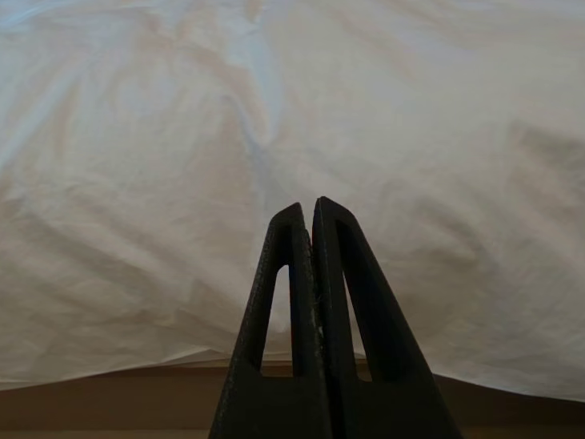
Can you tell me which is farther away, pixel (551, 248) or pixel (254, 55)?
Pixel (254, 55)

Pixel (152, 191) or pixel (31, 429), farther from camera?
Pixel (31, 429)

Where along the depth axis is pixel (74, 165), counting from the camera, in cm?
41.3 cm

